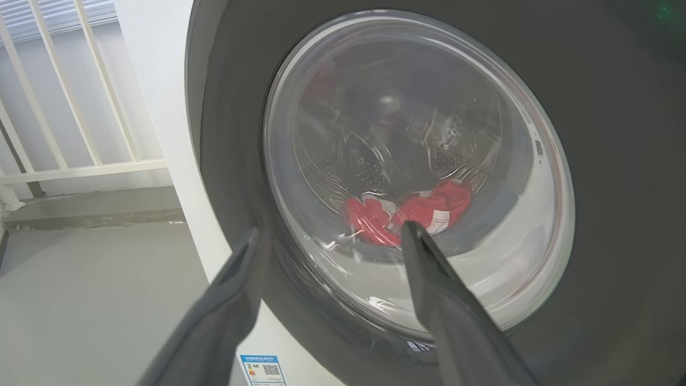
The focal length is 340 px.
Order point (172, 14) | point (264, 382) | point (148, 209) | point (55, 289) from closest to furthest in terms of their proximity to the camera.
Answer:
point (172, 14) < point (264, 382) < point (55, 289) < point (148, 209)

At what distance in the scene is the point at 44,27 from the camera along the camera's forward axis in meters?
0.979

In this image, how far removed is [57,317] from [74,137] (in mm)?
683

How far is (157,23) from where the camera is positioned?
13.07 inches

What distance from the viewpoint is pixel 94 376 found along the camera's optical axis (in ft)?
2.233

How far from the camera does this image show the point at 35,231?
1.278 meters

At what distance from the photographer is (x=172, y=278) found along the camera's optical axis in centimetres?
93.9

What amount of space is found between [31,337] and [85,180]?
73.1cm

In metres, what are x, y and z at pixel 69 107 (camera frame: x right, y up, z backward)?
(-0.968, 0.303, -1.142)

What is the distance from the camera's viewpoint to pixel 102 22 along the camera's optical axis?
0.973 metres

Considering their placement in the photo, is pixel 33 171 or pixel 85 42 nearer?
pixel 85 42

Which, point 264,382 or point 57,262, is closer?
point 264,382

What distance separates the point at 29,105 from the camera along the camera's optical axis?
1.141 m

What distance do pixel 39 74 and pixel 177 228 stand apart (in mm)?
708

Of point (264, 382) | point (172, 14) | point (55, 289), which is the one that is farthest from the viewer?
point (55, 289)

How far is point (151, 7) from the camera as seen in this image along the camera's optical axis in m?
0.326

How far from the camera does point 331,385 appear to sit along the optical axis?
551 mm

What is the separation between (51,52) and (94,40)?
0.543ft

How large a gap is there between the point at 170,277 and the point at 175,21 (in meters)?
0.805

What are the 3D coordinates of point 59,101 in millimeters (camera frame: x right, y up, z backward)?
(-998, 321, -1133)

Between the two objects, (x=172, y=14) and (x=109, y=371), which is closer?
(x=172, y=14)

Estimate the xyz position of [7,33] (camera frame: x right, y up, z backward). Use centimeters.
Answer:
(-107.9, 51.0, -99.4)

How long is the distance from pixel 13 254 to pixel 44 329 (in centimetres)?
57.8
